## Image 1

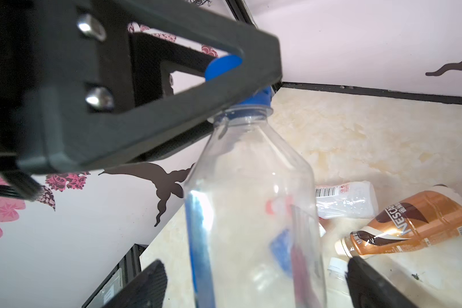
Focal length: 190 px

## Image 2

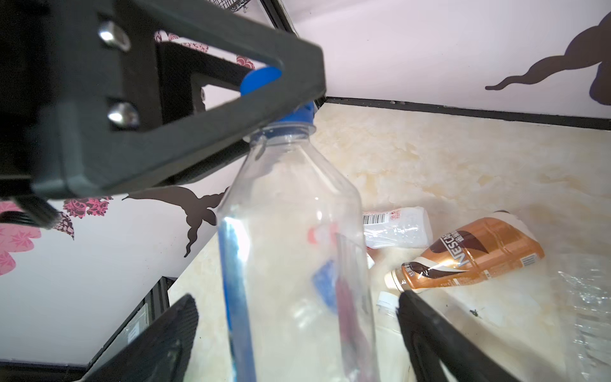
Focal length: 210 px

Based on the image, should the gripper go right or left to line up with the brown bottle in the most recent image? right
